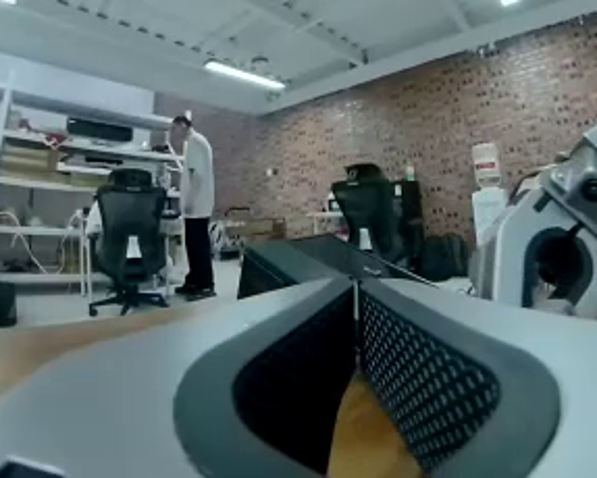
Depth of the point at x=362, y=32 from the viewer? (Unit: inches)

Looks like 122.2 in.

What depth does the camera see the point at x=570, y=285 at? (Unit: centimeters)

The point at x=570, y=285 sits about 15.6 cm away.

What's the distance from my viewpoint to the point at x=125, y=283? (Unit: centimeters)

Somewhere near 235.0 cm.

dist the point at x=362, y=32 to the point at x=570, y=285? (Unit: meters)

About 3.883 m, straight-line.

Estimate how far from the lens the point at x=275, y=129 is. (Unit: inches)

192.7 in or so.

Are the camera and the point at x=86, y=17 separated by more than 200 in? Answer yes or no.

No

